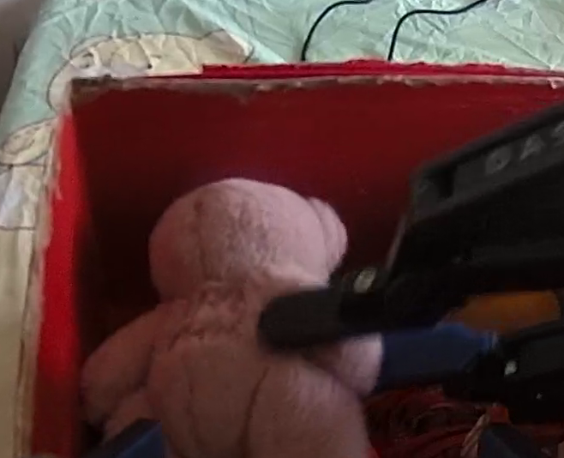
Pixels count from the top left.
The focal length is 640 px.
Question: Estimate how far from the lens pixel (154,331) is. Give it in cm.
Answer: 19.0 centimetres

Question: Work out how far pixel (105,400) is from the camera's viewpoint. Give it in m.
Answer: 0.181 metres

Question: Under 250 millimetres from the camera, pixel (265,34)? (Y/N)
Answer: N

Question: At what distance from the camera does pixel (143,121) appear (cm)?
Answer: 22.3 centimetres

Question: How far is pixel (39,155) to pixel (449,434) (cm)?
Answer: 29.0 centimetres

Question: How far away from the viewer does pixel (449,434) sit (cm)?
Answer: 22.3 centimetres

